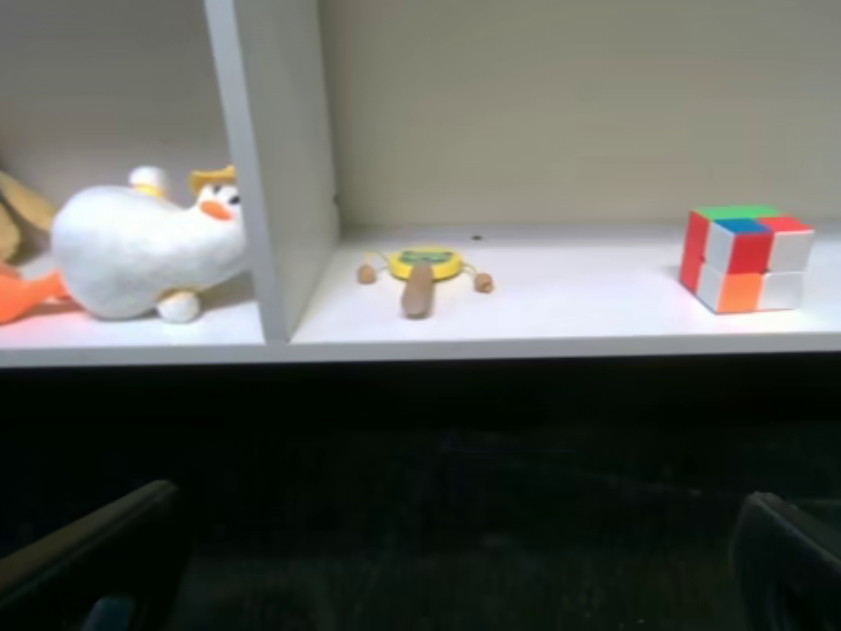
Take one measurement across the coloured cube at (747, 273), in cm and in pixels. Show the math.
True size: about 6.2 cm
Edges: (747, 207), (747, 311)
Size in the image = 311 - 207 = 104 px
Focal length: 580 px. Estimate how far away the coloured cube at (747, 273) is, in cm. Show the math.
Distance from the camera = focal length * true size / size in the image = 580 * 6.2 / 104 = 34.6 cm
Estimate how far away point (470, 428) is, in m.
0.382
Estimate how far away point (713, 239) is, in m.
0.329
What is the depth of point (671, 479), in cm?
33.9
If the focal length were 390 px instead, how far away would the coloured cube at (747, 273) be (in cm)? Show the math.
Distance from the camera = focal length * true size / size in the image = 390 * 6.2 / 104 = 23.2 cm
